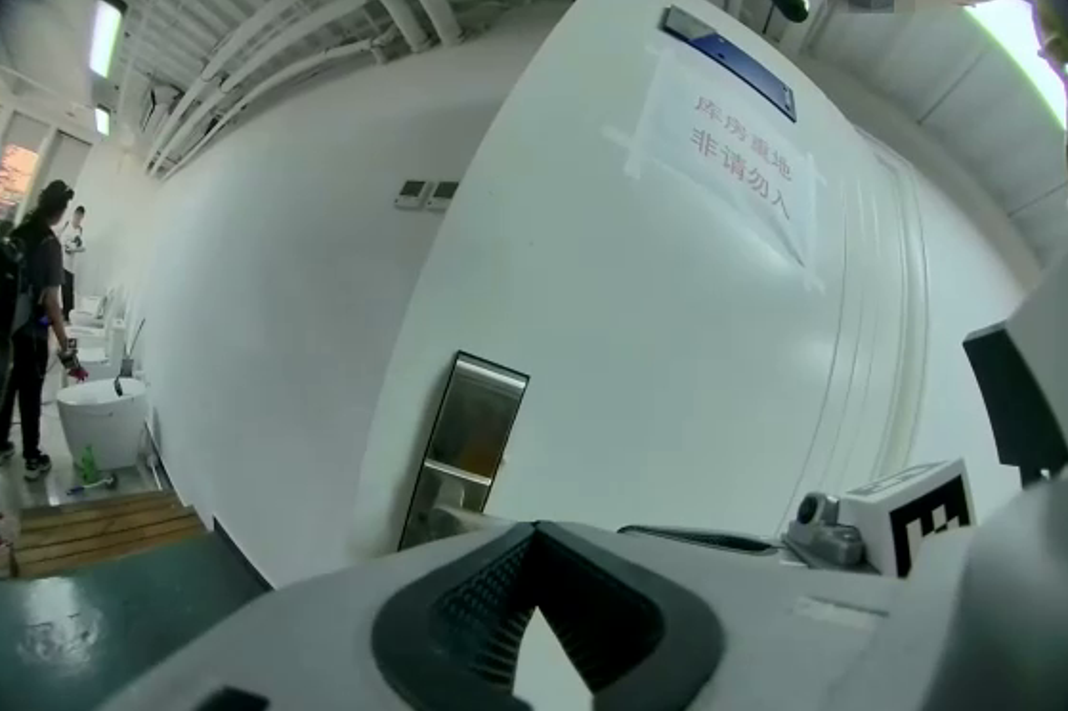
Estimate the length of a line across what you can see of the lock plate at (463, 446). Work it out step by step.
Actual size ~ 6.7 cm
Edges: (426, 448), (497, 472)
Size in pixels = sqrt((497 - 426)**2 + (472 - 448)**2) = 75 px
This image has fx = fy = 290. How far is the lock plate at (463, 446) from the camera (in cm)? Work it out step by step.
Depth = focal length * actual size / size in pixels = 290 * 6.7 / 75 = 25.9 cm
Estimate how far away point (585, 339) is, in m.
0.263
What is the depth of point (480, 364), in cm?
24.8
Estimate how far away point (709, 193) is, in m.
0.266
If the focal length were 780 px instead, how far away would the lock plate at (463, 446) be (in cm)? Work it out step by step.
Depth = focal length * actual size / size in pixels = 780 * 6.7 / 75 = 69.7 cm
